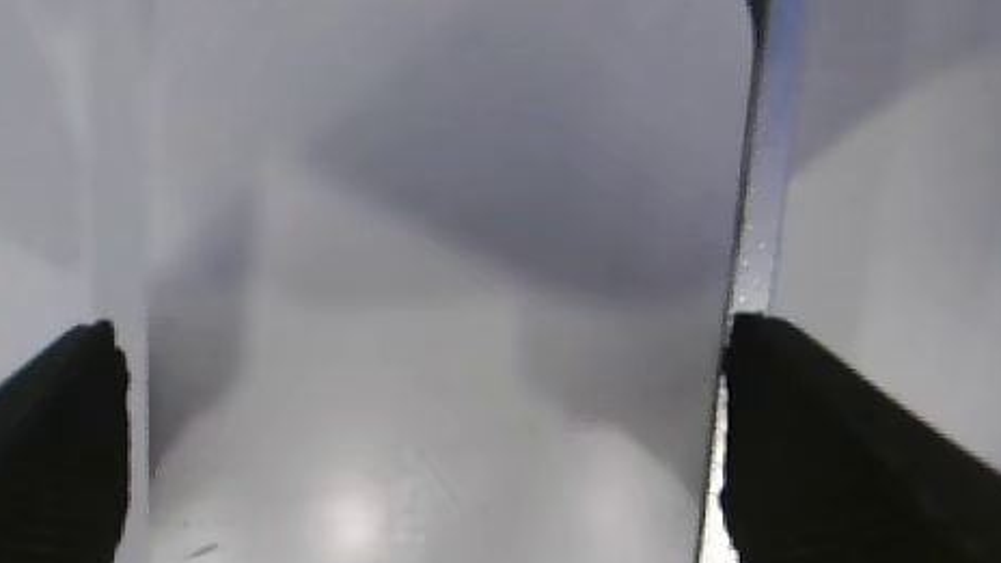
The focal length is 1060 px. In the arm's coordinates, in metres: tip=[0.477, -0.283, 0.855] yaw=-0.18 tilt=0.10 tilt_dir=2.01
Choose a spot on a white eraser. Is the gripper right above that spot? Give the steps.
White eraser: at (447, 331)
Where the gripper would land: (419, 385)
Error right in the image ≈ 0.003 m
Error up in the image ≈ 0.011 m
Image right, in the arm's axes = (cos(yaw), sin(yaw)) = (cos(-0.18), sin(-0.18)) = (0.984, -0.179)
Image up, in the arm's axes = (-sin(yaw), cos(yaw)) = (0.179, 0.984)
Move = error right · image right + error up · image up = 0.003 · (0.984, -0.179) + 0.011 · (0.179, 0.984) = (0.005, 0.010) m
Goal = tip + move = (0.477, -0.283) + (0.005, 0.010) = (0.482, -0.273) m
Distance to move = √(0.005² + 0.010²) = 0.011 m
Lined up (within 0.02 m)? 0.011 < 0.02, so yes
